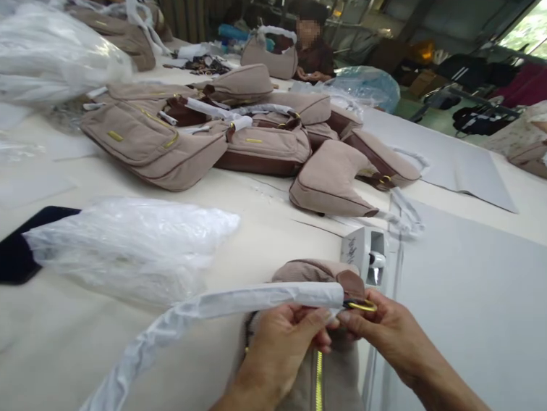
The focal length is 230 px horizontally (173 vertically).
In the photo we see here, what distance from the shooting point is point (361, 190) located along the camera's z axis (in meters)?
0.716

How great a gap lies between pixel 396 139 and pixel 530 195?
716mm

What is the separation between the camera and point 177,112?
26.47 inches

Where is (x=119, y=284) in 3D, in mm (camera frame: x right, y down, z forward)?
(-250, 167, 410)

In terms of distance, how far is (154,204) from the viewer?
481mm

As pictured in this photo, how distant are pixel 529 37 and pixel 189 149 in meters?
7.514

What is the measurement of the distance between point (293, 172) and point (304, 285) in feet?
1.525

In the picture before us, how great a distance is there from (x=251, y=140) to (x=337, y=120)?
0.473 metres

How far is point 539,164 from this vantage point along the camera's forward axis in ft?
3.632

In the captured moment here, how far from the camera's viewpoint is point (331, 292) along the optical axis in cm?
22.3

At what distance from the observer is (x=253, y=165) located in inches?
24.98

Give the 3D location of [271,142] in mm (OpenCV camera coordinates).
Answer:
(-4, -225, 594)

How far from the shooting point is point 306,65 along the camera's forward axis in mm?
1399

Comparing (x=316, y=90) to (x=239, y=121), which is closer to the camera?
(x=239, y=121)

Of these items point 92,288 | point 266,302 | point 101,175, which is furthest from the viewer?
point 101,175

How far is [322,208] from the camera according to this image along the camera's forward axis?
55.8 centimetres

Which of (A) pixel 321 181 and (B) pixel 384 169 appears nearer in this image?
(A) pixel 321 181

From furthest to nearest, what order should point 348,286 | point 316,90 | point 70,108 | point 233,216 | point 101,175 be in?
point 316,90 > point 70,108 > point 101,175 > point 233,216 > point 348,286

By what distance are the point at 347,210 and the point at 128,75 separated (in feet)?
3.268

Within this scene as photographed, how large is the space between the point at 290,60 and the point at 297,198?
1.234 m

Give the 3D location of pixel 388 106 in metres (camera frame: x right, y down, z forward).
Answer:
(1.539, -1.743, 2.733)

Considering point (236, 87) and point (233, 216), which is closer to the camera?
point (233, 216)

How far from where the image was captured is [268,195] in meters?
0.618
